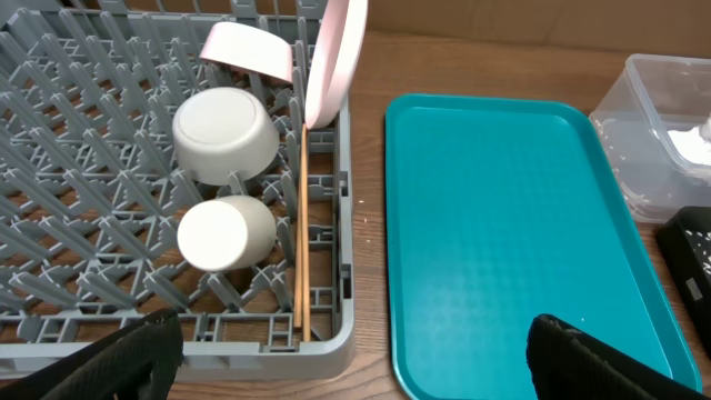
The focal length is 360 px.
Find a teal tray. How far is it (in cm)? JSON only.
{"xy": [514, 243], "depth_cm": 43.1}
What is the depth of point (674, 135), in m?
0.52
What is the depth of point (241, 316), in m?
0.35
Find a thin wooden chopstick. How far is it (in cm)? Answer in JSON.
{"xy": [304, 132], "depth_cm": 43.4}
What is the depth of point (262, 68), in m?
0.42
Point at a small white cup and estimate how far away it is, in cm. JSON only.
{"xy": [228, 226], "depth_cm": 29.1}
